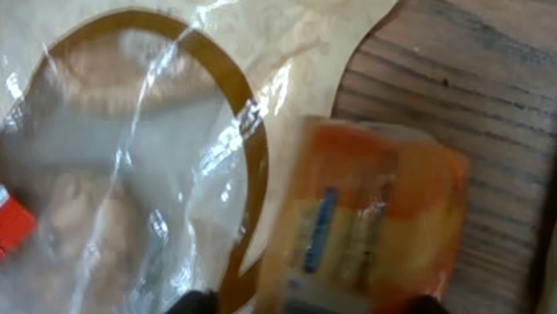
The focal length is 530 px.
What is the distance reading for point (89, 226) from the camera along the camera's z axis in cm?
13.5

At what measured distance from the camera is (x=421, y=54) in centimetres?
13.6

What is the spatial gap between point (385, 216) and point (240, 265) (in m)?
0.06

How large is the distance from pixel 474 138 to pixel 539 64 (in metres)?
0.02

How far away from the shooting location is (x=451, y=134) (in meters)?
0.13

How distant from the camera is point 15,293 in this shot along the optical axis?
0.452 feet

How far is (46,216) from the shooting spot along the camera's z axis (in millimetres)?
138

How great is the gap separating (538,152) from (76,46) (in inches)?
4.65

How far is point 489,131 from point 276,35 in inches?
2.31

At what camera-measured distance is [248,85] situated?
128mm

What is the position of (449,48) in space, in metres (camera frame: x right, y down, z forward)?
(0.045, -0.028, 0.134)

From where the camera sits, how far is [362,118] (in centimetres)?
14.0

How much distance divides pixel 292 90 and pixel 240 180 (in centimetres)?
2.6

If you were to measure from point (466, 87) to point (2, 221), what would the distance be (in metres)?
0.12

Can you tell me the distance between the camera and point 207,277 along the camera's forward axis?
0.14 metres

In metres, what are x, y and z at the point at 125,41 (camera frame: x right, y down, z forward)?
(-0.037, -0.028, 0.130)

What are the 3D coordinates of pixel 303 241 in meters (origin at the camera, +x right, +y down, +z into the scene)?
(0.004, 0.014, 0.087)

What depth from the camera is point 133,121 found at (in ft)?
0.44
